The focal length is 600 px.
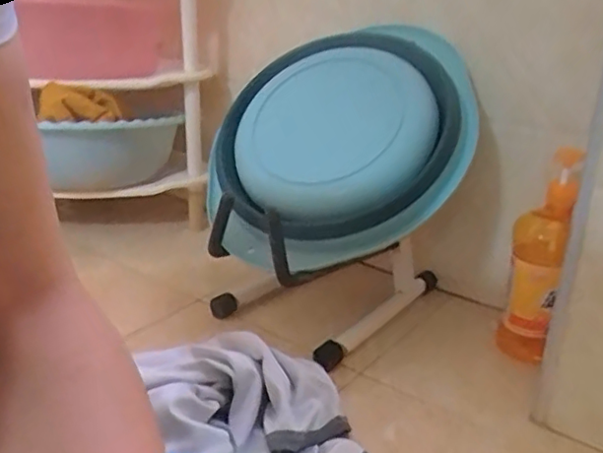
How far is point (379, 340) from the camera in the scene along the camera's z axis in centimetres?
85.2

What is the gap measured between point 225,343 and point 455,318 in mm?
381

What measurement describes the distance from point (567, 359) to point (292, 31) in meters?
0.66

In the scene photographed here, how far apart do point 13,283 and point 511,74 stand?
2.361ft

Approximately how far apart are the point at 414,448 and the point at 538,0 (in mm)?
552

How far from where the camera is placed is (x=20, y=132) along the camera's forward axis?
26.9cm

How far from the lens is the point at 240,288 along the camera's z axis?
102.1 centimetres

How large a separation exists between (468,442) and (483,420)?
0.04 m

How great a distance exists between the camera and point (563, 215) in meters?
0.74

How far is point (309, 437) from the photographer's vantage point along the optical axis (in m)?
0.60

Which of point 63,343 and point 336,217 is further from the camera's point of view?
point 336,217

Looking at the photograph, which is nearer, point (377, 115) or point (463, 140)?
point (463, 140)

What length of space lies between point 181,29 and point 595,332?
0.80 metres

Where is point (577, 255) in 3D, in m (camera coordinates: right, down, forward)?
(0.274, 0.029, 0.598)

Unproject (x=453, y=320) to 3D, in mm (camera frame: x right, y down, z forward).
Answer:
(227, 140, 899)

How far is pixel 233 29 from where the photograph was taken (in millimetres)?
1095

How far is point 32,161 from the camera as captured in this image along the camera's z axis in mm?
278

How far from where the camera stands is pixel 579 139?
2.267 ft

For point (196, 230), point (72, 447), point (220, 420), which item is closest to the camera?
point (72, 447)

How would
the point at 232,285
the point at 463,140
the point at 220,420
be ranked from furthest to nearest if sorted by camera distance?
the point at 232,285 → the point at 463,140 → the point at 220,420

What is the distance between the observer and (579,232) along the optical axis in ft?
1.94

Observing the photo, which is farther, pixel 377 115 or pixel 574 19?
pixel 377 115

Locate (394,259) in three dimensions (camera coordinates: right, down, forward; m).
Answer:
(0.145, 0.052, 0.942)
